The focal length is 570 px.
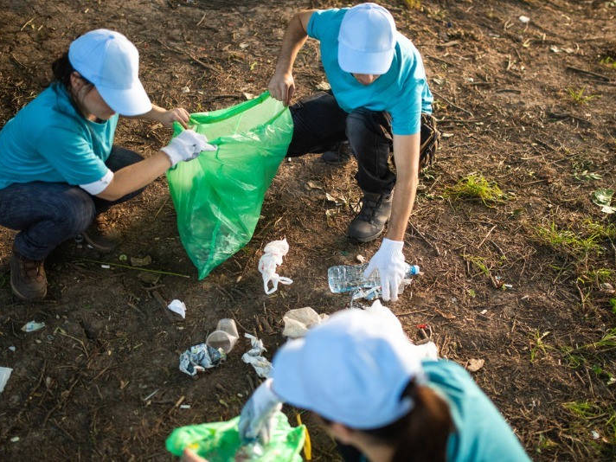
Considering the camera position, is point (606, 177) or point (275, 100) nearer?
point (275, 100)

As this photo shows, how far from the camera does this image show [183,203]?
2.71 m

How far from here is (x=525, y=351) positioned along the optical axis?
261 centimetres

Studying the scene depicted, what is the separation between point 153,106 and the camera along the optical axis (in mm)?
2644

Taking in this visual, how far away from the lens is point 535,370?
2543mm

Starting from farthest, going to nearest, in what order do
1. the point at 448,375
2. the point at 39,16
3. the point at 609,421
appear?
1. the point at 39,16
2. the point at 609,421
3. the point at 448,375

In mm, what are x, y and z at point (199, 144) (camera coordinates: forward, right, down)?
(2546, -477, -383)

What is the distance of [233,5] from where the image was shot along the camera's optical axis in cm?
455

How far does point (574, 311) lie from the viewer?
277 centimetres

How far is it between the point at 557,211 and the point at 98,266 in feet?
8.24

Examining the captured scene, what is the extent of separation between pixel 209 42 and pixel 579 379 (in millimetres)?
3258

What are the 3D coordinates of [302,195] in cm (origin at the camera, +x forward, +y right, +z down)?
(325, -3, -20)

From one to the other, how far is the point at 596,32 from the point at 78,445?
4728 millimetres

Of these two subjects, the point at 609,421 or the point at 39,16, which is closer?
the point at 609,421

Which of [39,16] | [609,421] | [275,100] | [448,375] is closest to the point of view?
[448,375]

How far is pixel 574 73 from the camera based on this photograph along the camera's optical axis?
13.8 ft

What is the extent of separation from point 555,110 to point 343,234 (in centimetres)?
193

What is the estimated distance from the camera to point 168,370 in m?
2.45

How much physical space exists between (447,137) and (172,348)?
7.22 ft

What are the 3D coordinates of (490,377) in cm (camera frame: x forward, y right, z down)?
(252, 81, 66)

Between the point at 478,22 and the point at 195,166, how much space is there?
9.98 ft

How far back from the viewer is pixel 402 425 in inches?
50.3

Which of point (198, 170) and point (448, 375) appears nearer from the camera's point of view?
point (448, 375)
